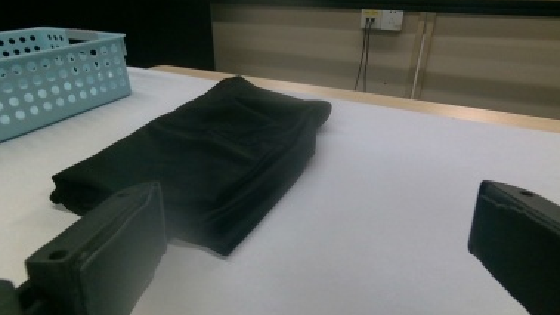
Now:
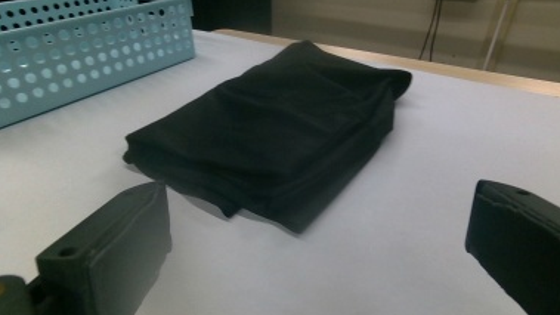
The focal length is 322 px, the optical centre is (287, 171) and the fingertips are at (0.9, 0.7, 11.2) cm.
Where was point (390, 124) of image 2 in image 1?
[313, 150]
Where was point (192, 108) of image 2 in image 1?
[124, 145]
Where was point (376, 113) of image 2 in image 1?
[298, 140]
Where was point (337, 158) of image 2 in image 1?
[261, 184]
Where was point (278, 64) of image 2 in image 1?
[209, 99]
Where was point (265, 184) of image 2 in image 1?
[192, 212]
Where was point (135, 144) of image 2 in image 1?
[62, 183]
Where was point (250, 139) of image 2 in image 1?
[180, 171]
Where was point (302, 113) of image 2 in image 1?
[230, 143]
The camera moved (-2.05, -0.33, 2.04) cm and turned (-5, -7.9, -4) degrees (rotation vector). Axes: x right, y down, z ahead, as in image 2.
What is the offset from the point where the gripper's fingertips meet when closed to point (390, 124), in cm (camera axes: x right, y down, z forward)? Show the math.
Match in image 1: (313, 150)
Lens distortion: small
With the camera's turn undone = (313, 150) rotated by (5, 7.9, 4) degrees = (361, 124)
Parallax in x = 361 - 390 = -29 px
Pixels from centre = 361 - 287 = 74 px
Depth = (focal length · move right - pixels from centre · move ahead) / parallax = (322 · (-2.05) - 74 · 2.04) / (-29) = (-660.1 - 150.96) / (-29) = -811.06 / (-29) = 28.0 cm
Right of the camera = (x - centre x) · depth / focal length = (390 - 287) · 28.0 / 322 = 9.0 cm
Down from the camera = (y - centre y) · depth / focal length = (124 - 171) · 28.0 / 322 = -4.1 cm
From the fingertips = (right, down, depth) - fingertips = (9.0, -4.1, 28.0) - (0.9, 0.7, 11.2) = (8.1, -4.8, 16.8) cm
Between the fingers? no
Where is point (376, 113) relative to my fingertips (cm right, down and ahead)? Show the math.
Match in image 1: (298, 140)
Lens distortion: small
With the camera's turn undone = (298, 140) rotated by (5, 7.9, 4) degrees = (347, 113)
Parallax in x = 347 - 376 = -29 px
Pixels from centre = 347 - 287 = 60 px
Depth = (focal length · move right - pixels from centre · move ahead) / parallax = (322 · (-2.05) - 60 · 2.04) / (-29) = (-660.1 - 122.4) / (-29) = -782.5 / (-29) = 27.0 cm
Right of the camera = (x - centre x) · depth / focal length = (376 - 287) · 27.0 / 322 = 7.5 cm
Down from the camera = (y - centre y) · depth / focal length = (113 - 171) · 27.0 / 322 = -4.9 cm
From the fingertips = (right, down, depth) - fingertips = (7.5, -4.9, 27.0) - (0.9, 0.7, 11.2) = (6.6, -5.6, 15.8) cm
Between the fingers? no
